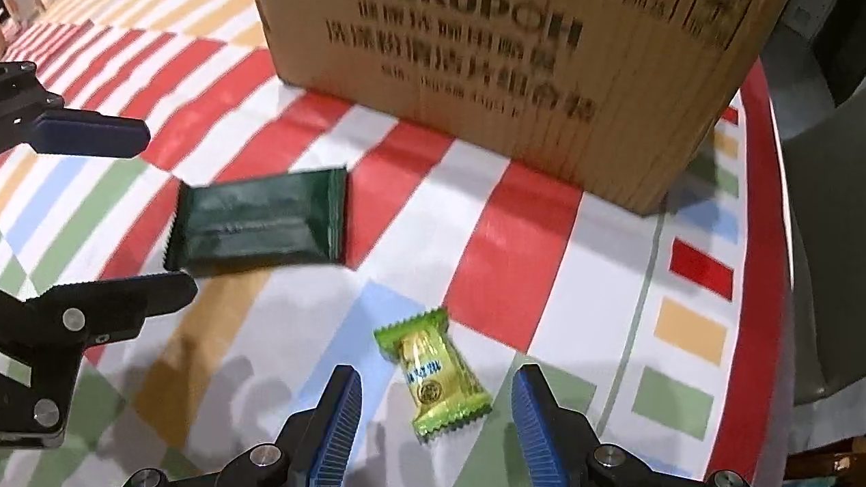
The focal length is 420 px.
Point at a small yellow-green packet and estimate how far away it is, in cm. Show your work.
Pixel: (447, 394)
Endpoints: (411, 318), (457, 425)
Size in the image = sqrt((457 - 411)**2 + (425 - 318)**2) = 116 px
Actual size ~ 4.3 cm
Depth = focal length * actual size / size in the image = 420 * 4.3 / 116 = 15.6 cm
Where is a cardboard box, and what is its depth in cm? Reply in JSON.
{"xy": [561, 5], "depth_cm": 11.9}
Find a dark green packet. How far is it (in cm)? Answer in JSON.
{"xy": [284, 218], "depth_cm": 18.2}
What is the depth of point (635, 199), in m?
0.184
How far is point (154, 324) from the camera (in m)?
0.164
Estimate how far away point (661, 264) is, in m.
0.182
